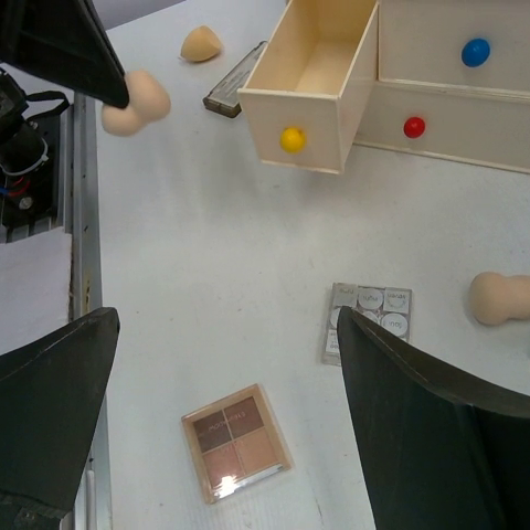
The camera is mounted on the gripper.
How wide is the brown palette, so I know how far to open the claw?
To grasp the brown palette, the gripper must open about 6.9 centimeters.
